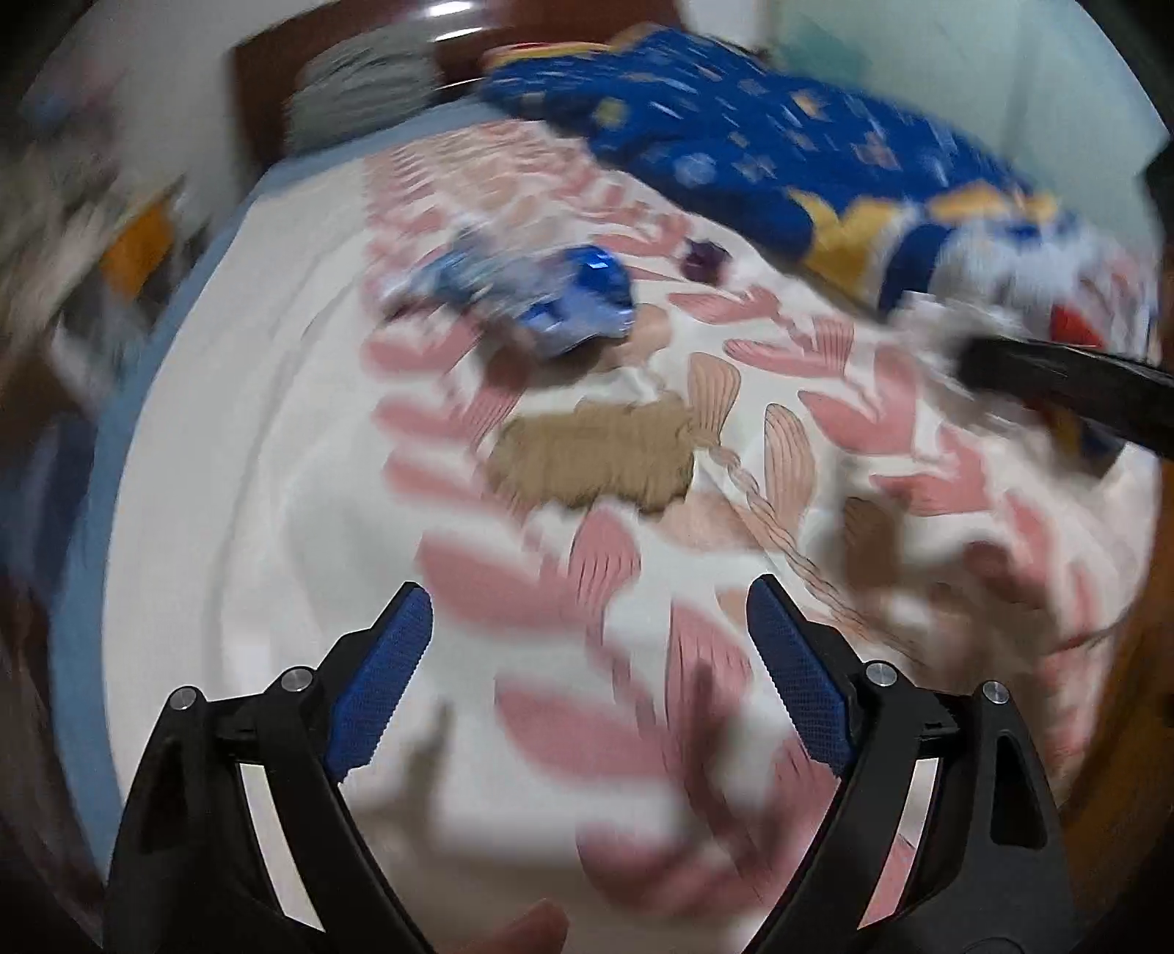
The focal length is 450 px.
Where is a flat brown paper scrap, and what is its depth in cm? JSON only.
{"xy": [595, 459], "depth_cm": 23.9}
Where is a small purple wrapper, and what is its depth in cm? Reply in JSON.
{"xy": [705, 257], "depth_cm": 35.4}
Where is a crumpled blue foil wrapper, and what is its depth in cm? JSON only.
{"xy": [558, 301], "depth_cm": 26.4}
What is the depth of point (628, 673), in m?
0.153
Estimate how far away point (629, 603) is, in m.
0.169
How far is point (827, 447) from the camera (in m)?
0.232
